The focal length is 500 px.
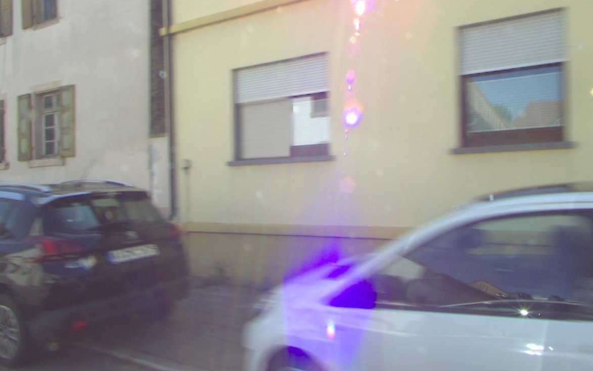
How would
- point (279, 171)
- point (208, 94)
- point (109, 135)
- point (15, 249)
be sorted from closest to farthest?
point (15, 249) < point (279, 171) < point (208, 94) < point (109, 135)

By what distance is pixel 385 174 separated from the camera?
6.23m

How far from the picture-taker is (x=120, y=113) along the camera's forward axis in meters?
9.50

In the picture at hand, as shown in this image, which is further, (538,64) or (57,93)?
(57,93)

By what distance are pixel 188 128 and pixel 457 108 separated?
4538 mm

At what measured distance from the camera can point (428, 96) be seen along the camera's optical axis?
5845 mm

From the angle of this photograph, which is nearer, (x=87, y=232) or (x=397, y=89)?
(x=87, y=232)

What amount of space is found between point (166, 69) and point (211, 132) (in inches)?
78.3

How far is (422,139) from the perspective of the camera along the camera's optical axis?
5.92 meters

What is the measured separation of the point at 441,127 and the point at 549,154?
1.23m

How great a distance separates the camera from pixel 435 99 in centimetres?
581

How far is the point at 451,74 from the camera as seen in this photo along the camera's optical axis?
18.6ft

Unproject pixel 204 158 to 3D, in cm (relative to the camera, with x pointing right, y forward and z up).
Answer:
(-145, 811, 41)

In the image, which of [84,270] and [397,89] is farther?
[397,89]

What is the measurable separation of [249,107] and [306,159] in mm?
1694

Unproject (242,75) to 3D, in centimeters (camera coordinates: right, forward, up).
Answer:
(-81, 773, 162)

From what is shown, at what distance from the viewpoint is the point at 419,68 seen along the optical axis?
5.92 meters

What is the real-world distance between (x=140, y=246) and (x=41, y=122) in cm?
779

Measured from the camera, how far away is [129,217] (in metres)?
5.63

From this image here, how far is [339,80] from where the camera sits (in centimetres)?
656

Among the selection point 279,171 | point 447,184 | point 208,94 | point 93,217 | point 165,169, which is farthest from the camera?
point 165,169

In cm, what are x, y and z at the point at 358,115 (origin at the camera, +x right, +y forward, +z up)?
(81, 645, 88)

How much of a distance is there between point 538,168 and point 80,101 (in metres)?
8.65
